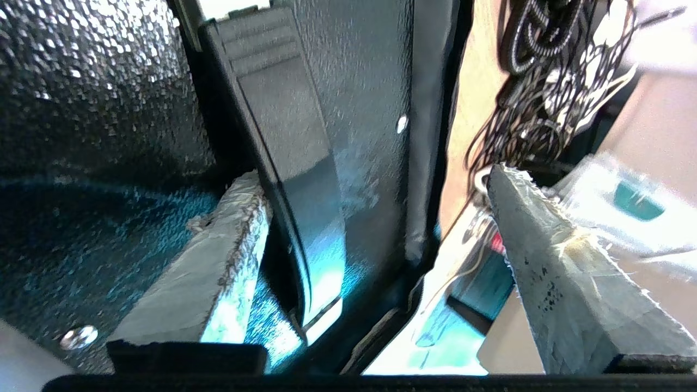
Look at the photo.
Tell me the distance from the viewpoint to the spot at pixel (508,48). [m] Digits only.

0.514

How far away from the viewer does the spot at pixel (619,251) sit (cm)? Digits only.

65.9

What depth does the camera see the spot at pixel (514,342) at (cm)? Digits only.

80.2

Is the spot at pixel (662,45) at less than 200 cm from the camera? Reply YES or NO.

YES

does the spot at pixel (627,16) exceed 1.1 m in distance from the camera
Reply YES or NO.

NO

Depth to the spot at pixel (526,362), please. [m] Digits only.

0.764

